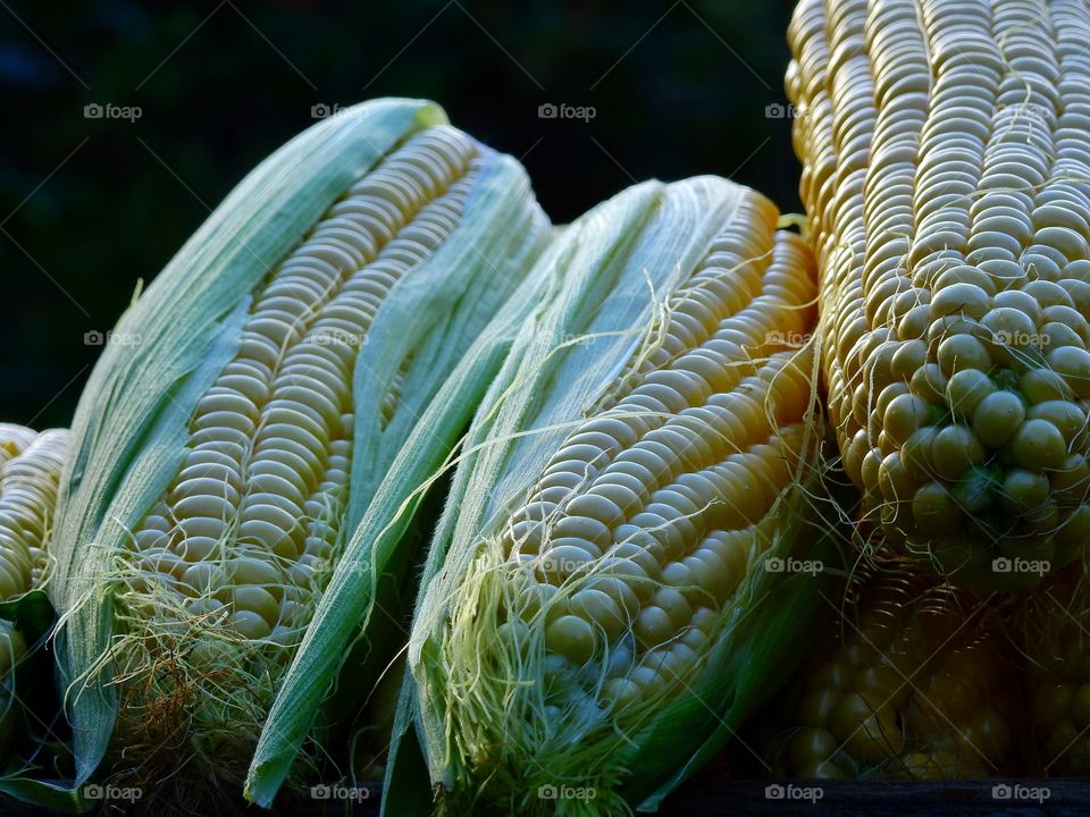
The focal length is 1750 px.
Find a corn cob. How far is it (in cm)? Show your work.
Location: (269, 423)
Edge pixels: (82, 775), (434, 106)
Apparent size = √((434 − 82)² + (775 − 106)²) = 756 px
True size ≈ 13.0 cm
Distance from the camera = focal length × true size / apparent size = 1750 × 13.0 / 756 = 30.1 cm
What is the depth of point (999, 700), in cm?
27.9
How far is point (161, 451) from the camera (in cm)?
29.2
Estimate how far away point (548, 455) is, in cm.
26.9
